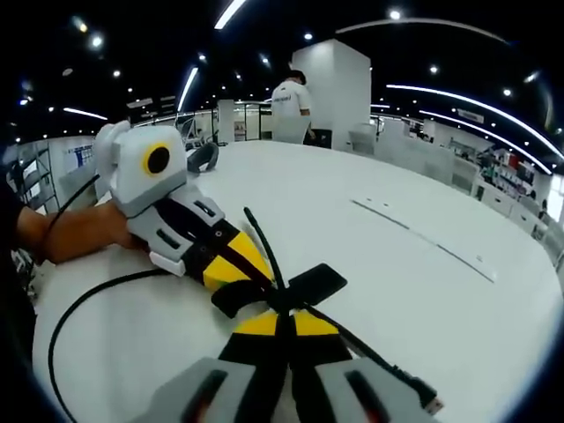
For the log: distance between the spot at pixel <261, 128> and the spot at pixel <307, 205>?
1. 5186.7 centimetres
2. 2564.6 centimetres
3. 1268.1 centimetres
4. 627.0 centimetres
4
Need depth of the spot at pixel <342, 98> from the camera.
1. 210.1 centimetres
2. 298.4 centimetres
1
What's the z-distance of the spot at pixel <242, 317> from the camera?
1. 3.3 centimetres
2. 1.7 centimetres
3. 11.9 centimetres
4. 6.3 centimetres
3
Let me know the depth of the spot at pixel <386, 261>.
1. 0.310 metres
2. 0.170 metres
2
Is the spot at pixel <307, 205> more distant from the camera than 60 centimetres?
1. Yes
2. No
2
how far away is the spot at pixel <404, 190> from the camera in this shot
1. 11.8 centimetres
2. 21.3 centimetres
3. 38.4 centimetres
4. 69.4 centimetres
3
